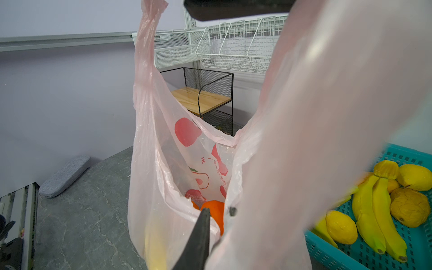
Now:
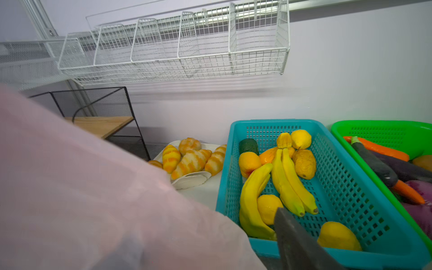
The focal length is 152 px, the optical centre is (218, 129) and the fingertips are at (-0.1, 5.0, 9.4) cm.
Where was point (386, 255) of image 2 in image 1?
out of view
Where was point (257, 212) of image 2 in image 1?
[324, 222]
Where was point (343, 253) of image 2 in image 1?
out of view
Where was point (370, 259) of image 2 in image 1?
out of view
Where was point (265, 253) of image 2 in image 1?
[325, 252]
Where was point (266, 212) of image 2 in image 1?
[335, 227]
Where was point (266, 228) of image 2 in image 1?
[329, 239]
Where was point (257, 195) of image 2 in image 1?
[329, 208]
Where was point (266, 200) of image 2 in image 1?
[337, 216]
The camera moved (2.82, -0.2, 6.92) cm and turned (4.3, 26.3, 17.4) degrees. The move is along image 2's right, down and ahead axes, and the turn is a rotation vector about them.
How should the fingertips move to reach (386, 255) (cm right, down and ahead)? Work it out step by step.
Match in image 1: out of view, so can't triangulate
Estimated depth: about 17.9 cm
Right of the camera: about 19.9 cm
Down from the camera: about 14.0 cm
Offset = (right, down, depth) - fingertips = (19.9, 14.0, 17.9) - (-0.1, 5.0, 9.4) = (20.0, 9.0, 8.5) cm
If I closed now, would that point be between the fingertips? no
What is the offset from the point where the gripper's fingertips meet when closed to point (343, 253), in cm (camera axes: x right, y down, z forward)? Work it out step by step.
Match in image 1: out of view, so can't triangulate
Estimated depth: about 18.5 cm
Right of the camera: about 15.3 cm
Down from the camera: about 14.2 cm
Offset = (right, down, depth) - fingertips = (15.3, 14.2, 18.5) - (-0.1, 5.0, 9.4) = (15.4, 9.2, 9.1) cm
If I closed now, would that point be between the fingertips? no
